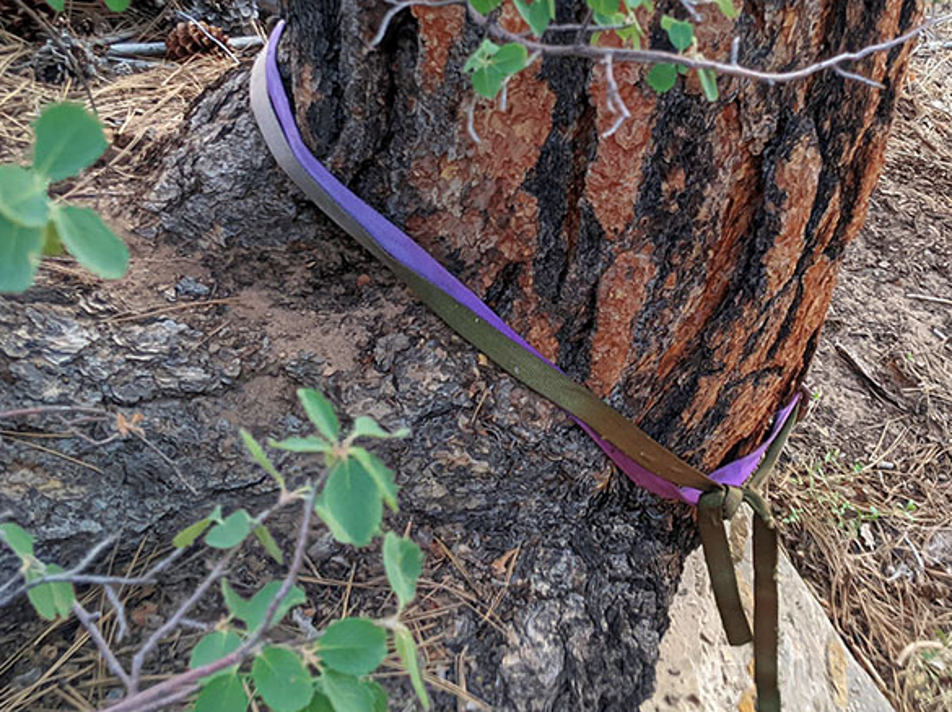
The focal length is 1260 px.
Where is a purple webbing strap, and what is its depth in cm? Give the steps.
Location: (462, 295)
Edges: (259, 64), (741, 483)
Size in pixels = sqrt((741 - 259)^2 + (483 - 64)^2) = 639 px
Real size: about 42.4 cm
Distance = focal length * real size / size in pixels = 1260 * 42.4 / 639 = 83.6 cm
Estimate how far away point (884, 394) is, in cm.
148.8
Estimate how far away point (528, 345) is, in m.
0.854
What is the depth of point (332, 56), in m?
0.818
